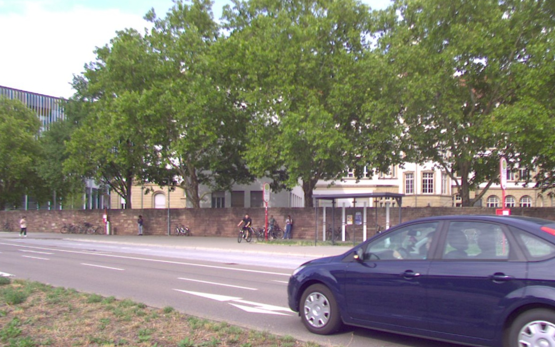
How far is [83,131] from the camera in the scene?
37.2 m

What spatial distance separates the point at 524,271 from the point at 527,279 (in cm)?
8

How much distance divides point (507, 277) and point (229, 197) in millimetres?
44282

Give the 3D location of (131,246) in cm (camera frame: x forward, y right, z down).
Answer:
(3034, -926, 454)

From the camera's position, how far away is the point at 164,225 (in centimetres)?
3887

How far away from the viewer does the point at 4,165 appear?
5566cm

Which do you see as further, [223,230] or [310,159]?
[223,230]

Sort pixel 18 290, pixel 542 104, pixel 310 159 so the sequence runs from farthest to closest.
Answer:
1. pixel 310 159
2. pixel 542 104
3. pixel 18 290

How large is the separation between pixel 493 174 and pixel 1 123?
53.7 metres

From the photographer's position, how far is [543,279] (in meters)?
3.87

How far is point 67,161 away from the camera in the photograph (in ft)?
114

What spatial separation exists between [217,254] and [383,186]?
41.2m

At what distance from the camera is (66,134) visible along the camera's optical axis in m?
39.9

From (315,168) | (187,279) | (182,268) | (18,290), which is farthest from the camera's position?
(315,168)

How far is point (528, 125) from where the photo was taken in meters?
21.8

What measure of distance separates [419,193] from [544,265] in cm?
5487

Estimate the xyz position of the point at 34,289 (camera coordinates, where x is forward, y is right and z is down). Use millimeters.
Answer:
(9023, -4532, 2134)

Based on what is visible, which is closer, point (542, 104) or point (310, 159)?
point (542, 104)

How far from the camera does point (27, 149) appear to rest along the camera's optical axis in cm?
5566

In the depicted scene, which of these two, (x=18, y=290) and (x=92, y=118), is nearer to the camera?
(x=18, y=290)

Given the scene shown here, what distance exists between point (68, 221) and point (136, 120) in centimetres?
2097

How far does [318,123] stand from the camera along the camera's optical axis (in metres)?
24.8

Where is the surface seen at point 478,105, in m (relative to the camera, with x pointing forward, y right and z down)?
(30.81, 13.47, -4.40)
